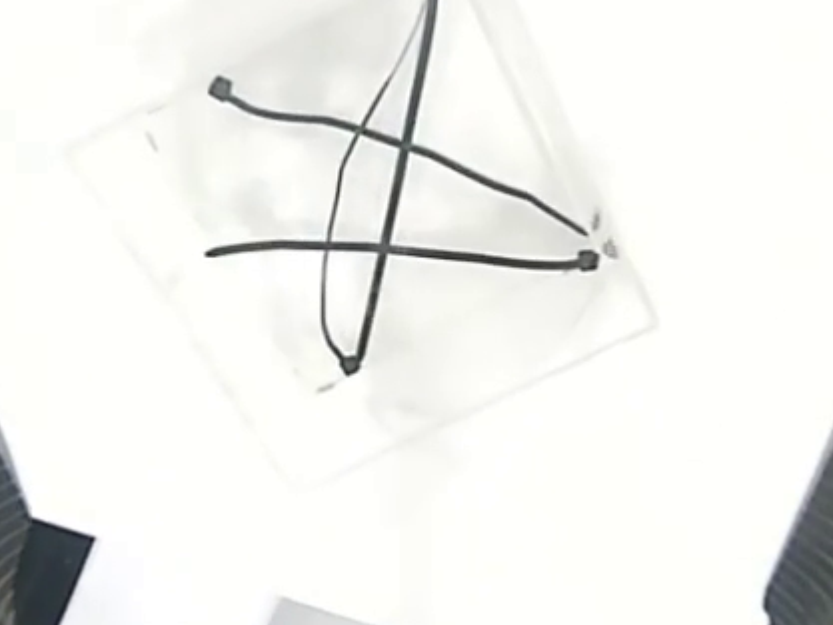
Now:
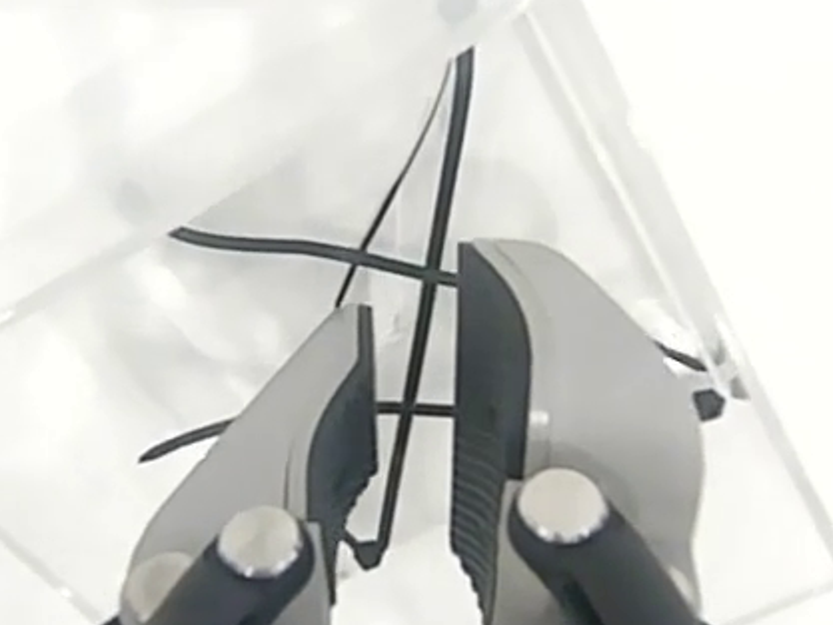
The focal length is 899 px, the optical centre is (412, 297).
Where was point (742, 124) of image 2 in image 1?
[608, 60]
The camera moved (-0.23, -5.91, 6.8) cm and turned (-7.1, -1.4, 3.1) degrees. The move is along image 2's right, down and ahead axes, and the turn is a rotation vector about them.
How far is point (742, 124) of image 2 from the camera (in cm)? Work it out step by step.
In image 1: (608, 60)
Lens distortion: small
With the camera's turn undone = (608, 60) rotated by (7.1, 1.4, -3.1) degrees = (623, -77)
Shift in y = -77 - 124 = -201 px
Pixels from centre = -77 - 297 = -374 px
Depth = (focal length * move down - pixels from centre * move ahead) / shift = (899 * (-5.91) - (-374) * 6.8) / (-201) = (-5313.09 - (-2543.2)) / (-201) = -2769.89 / (-201) = 13.8 cm
